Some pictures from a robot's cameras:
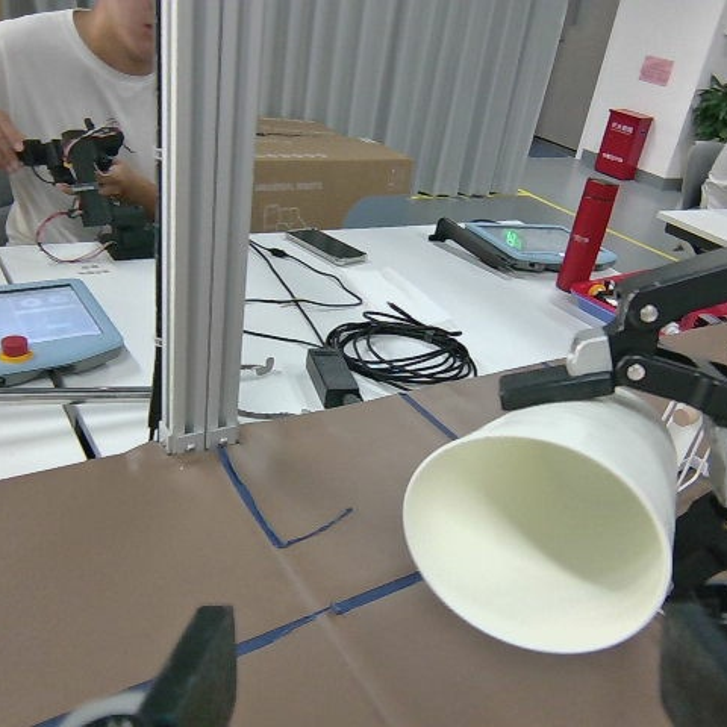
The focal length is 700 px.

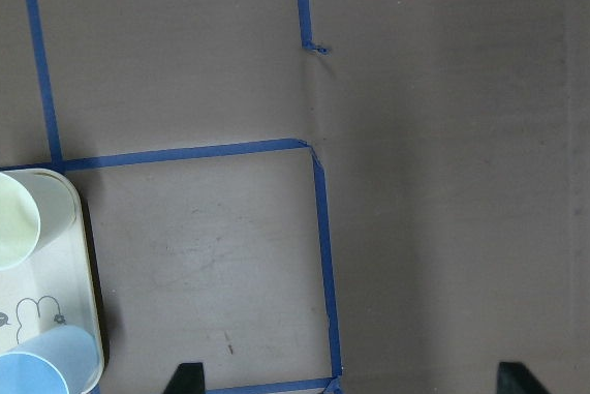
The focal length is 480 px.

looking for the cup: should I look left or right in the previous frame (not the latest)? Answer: right
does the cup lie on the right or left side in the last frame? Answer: left
